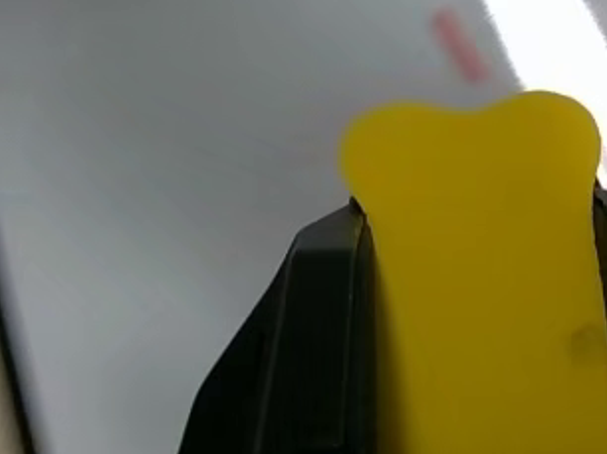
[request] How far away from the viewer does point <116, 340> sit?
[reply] 5.0 inches.
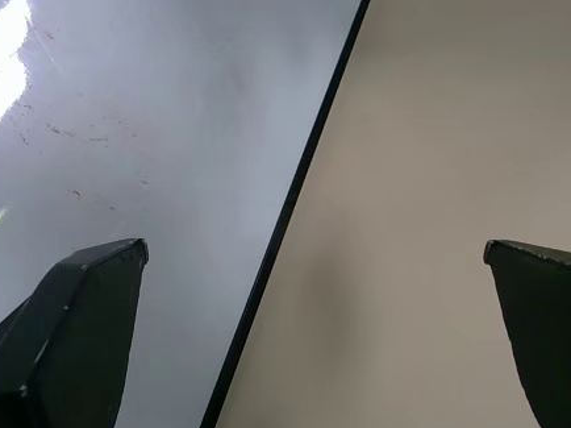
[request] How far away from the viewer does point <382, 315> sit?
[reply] 6.8 inches.
